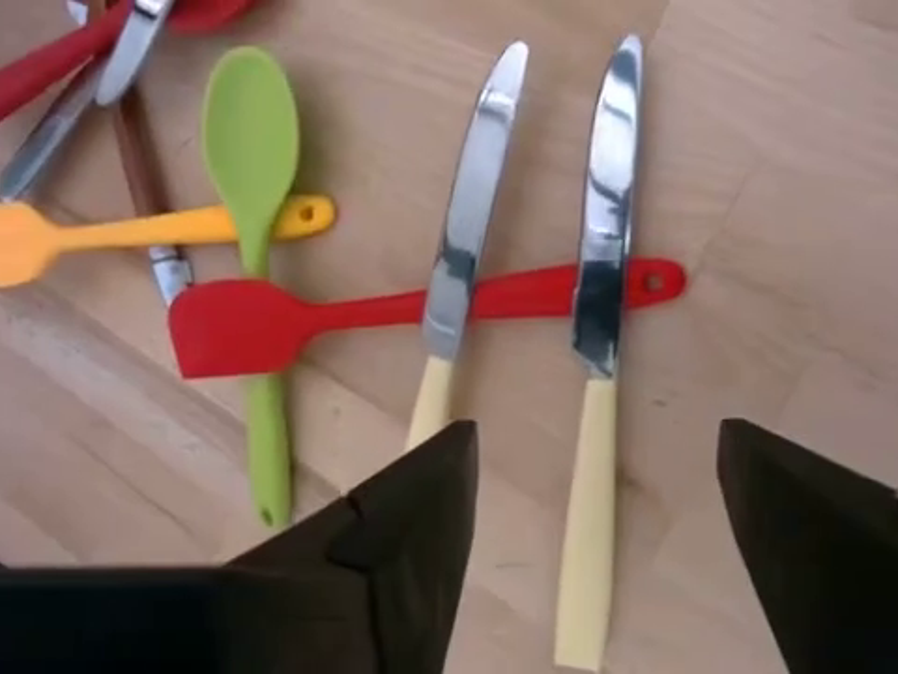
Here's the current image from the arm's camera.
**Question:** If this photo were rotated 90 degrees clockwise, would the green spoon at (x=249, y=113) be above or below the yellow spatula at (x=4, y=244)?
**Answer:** Below

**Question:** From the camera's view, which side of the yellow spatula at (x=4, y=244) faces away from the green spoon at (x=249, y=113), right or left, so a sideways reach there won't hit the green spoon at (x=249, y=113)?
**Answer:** Left

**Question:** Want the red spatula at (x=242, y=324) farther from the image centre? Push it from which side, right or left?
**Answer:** Right

